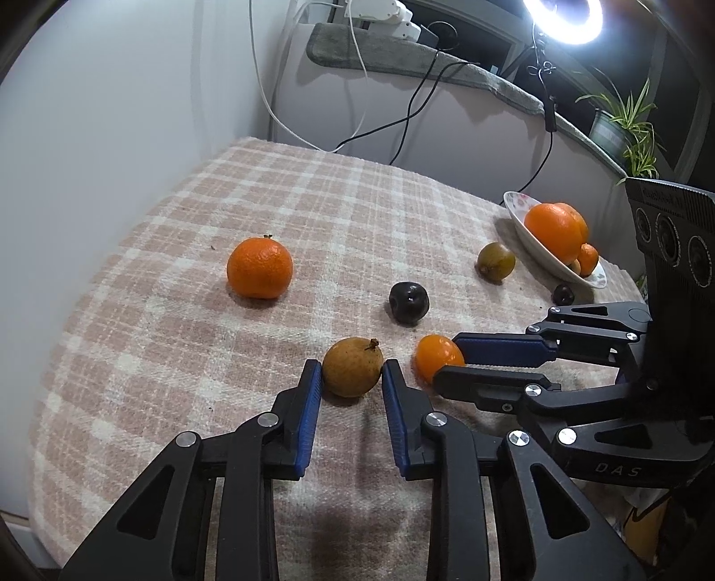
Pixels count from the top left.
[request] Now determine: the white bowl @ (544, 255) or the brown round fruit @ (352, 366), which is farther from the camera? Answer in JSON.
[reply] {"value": "white bowl"}
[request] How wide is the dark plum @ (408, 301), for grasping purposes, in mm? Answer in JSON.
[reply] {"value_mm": 24}
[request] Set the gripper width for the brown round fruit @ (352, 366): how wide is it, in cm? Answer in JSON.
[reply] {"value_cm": 2.5}
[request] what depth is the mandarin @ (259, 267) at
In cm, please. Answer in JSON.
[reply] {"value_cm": 13.4}
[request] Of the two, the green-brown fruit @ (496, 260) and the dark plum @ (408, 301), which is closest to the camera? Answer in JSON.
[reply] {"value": "dark plum"}
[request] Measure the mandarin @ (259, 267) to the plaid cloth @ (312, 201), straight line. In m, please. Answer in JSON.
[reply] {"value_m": 0.120}
